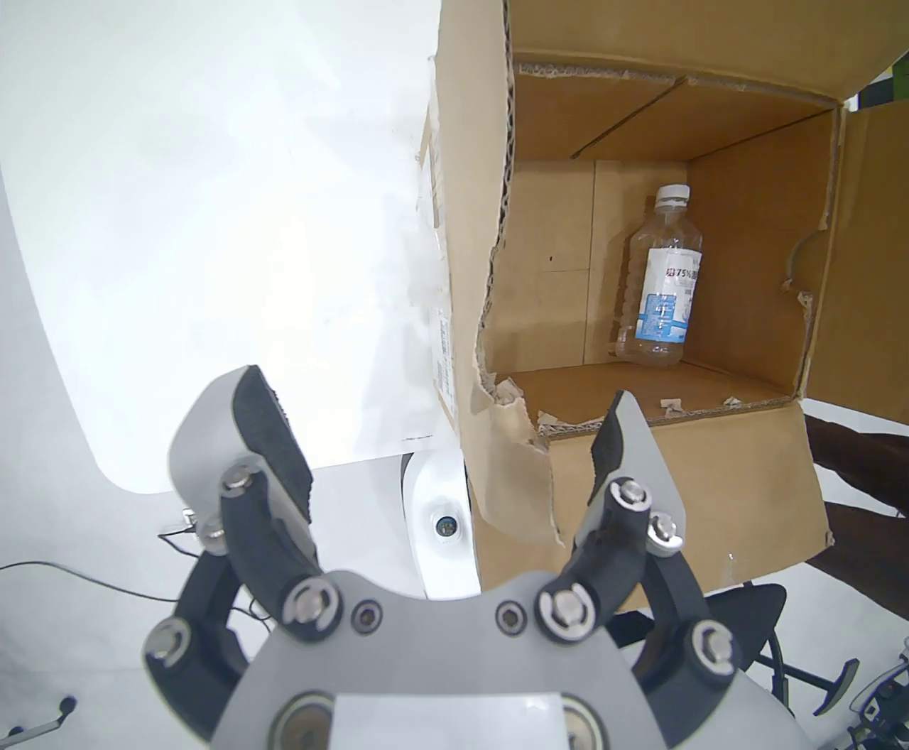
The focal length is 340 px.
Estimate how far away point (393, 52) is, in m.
0.30
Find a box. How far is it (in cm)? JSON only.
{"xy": [563, 113], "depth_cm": 23.7}
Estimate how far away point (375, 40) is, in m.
0.29
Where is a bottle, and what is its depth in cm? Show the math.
Location: (664, 261)
Opposite edges: (650, 364), (674, 185)
Size in pixels = √((674 - 650)² + (364 - 185)²) = 181 px
True size ≈ 18.2 cm
Depth = focal length × true size / size in pixels = 340 × 18.2 / 181 = 34.2 cm
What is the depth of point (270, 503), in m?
0.08
